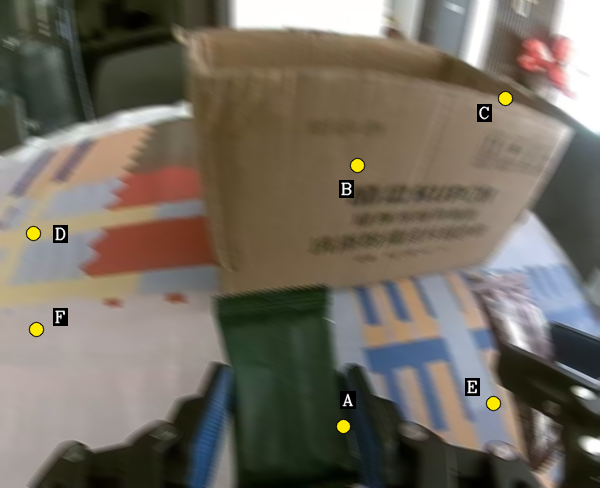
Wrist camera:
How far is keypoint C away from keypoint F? 41.6 centimeters
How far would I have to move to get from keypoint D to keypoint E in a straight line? 44.4 centimeters
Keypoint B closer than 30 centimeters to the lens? yes
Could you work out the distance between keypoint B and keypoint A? 10.9 centimeters
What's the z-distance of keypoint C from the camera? 19.9 centimeters
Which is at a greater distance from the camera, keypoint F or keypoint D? keypoint D
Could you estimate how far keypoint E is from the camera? 16.0 centimeters
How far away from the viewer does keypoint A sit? 9.9 centimeters
